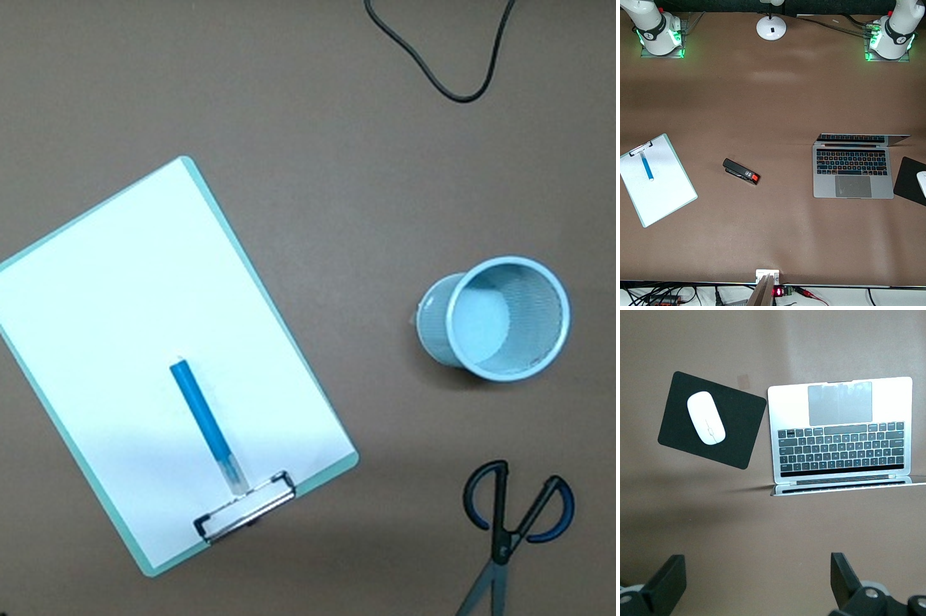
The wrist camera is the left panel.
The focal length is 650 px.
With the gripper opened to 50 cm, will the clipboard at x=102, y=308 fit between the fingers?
Yes
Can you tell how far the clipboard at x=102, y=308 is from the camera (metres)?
Roughly 0.566 m
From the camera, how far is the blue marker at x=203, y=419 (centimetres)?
Roughly 55.8 cm
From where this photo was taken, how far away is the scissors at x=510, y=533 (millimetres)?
Roughly 569 mm
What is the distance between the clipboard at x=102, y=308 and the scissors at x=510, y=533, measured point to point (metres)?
Roughly 0.413 m
